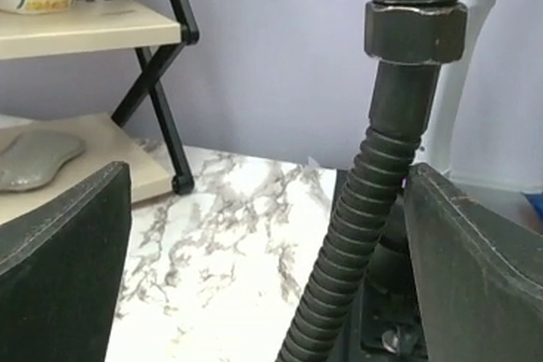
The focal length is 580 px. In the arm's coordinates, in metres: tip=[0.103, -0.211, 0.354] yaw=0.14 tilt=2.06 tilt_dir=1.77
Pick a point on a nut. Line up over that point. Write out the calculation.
Nut: at (402, 33)
Spot straight below the gripper: below the picture
Offset right in the picture ≈ 0.025 m
Offset up in the picture ≈ -0.012 m, ignoring height (the point only appears above the landing spot because of the viewpoint)
Picture right, in the arm's axes = (cos(yaw), sin(yaw)) = (cos(0.14), sin(0.14)) = (0.990, 0.140)
Picture up, in the arm's axes = (-sin(yaw), cos(yaw)) = (-0.140, 0.990)
Move = offset right × picture right + offset up × picture up = 0.025 × (0.990, 0.140) + (-0.012) × (-0.140, 0.990) = (0.026, -0.008) m
Goal = tip + move = (0.103, -0.211) + (0.026, -0.008) = (0.129, -0.219) m
Distance to move = √(0.026² + (-0.008)²) = 0.027 m
Lined up before the move (within 0.02 m)? 0.027 ≥ 0.02, so no
